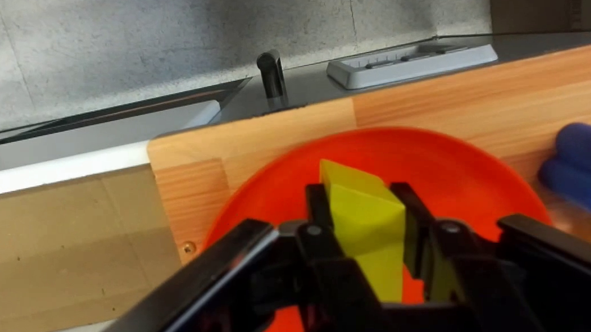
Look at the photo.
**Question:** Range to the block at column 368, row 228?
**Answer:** 15.1 cm

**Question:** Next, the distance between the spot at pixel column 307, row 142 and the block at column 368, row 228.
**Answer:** 7.3 cm

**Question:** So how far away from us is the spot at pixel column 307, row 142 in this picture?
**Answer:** 21.2 cm

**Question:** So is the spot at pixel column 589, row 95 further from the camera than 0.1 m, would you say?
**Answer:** Yes

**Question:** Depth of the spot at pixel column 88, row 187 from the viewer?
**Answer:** 30.4 cm

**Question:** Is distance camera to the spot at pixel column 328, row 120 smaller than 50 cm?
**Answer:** Yes

